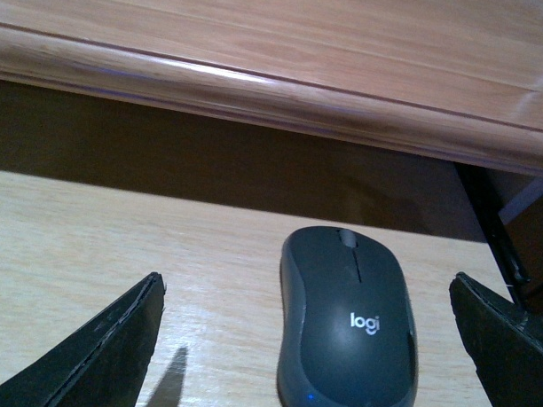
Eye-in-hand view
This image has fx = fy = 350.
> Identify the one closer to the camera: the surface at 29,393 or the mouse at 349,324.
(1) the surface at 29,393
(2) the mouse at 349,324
1
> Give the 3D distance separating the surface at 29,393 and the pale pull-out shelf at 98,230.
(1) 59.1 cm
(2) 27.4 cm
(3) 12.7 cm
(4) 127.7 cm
3
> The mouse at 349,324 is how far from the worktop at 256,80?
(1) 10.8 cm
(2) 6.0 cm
1
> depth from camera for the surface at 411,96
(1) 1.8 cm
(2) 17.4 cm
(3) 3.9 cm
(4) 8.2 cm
2
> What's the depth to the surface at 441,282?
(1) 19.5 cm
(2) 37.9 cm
1
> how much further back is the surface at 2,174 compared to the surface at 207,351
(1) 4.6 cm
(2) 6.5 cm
1
